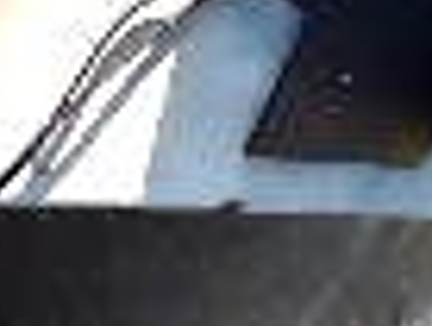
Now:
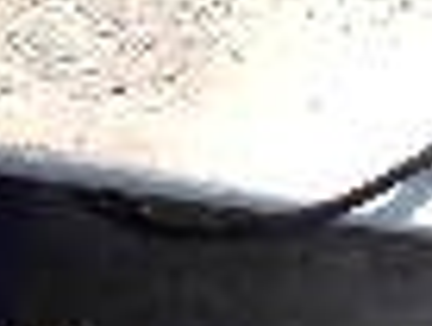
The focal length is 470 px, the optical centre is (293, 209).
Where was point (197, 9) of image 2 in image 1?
out of view
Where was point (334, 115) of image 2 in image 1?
out of view
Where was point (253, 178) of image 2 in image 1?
out of view
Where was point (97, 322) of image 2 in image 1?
out of view
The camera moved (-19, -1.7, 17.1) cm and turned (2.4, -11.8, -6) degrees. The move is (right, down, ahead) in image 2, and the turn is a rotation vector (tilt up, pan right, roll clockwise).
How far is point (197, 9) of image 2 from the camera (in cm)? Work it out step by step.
Same point in image 1: out of view, so can't triangulate
Depth by eye ≈ 12.7 cm
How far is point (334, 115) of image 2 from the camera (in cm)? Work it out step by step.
Same point in image 1: out of view, so can't triangulate
Depth by eye ≈ 17.1 cm
